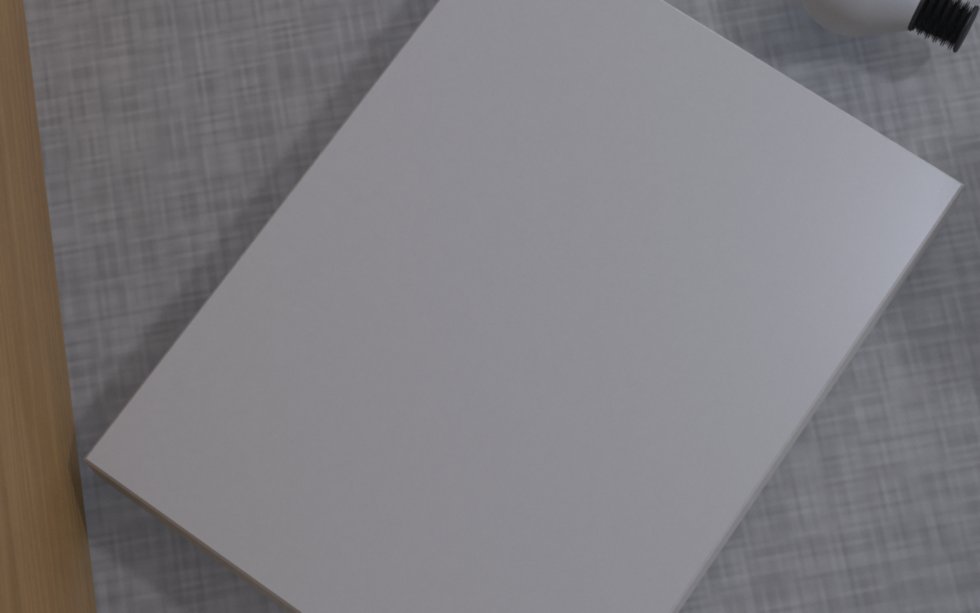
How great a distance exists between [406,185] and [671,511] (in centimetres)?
13.1

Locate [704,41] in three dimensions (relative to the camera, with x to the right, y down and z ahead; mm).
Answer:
(68, -83, 687)

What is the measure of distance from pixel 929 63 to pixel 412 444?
212mm

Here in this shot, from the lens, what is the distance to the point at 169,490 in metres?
0.65

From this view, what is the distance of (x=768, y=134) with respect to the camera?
677 mm

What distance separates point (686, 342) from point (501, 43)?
4.50 inches

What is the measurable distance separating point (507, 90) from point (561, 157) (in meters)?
0.03

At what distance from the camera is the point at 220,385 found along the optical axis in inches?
25.97

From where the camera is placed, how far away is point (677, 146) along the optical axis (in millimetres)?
677

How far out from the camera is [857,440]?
671 millimetres

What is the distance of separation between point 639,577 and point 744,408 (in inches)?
2.36

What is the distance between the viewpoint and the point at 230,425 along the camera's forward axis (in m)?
0.66

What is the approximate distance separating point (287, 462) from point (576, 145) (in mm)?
133

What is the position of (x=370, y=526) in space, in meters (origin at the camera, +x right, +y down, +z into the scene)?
(-0.035, 0.065, 0.644)

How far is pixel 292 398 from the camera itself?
657 mm

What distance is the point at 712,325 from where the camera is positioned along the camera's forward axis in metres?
0.66

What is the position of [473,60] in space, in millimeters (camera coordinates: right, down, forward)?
(-5, -78, 689)

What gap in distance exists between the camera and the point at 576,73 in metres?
0.69
